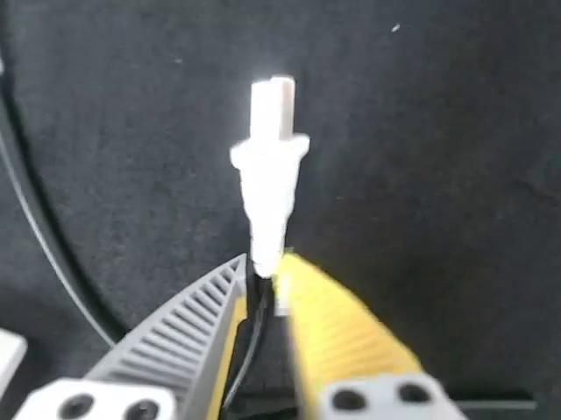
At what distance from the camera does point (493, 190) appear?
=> 110 millimetres
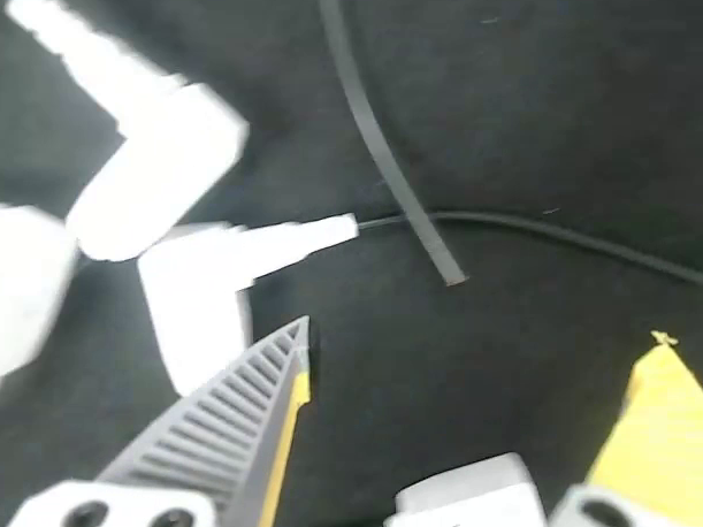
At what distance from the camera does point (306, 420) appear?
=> 196 millimetres
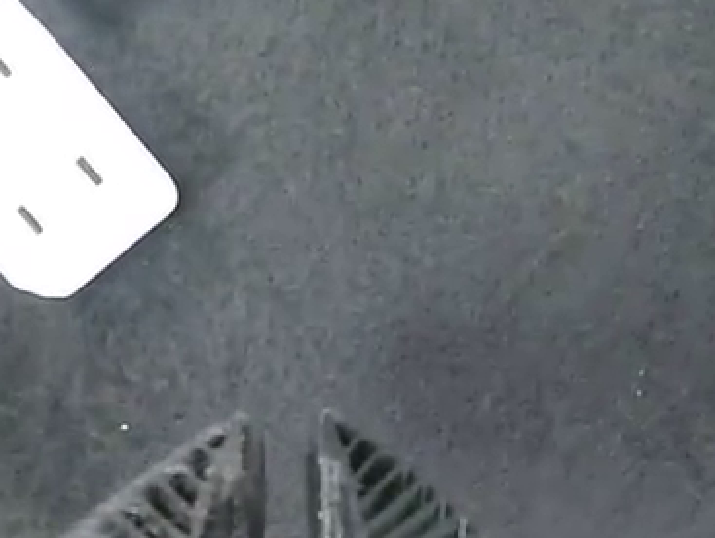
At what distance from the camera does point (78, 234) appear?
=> 146 millimetres
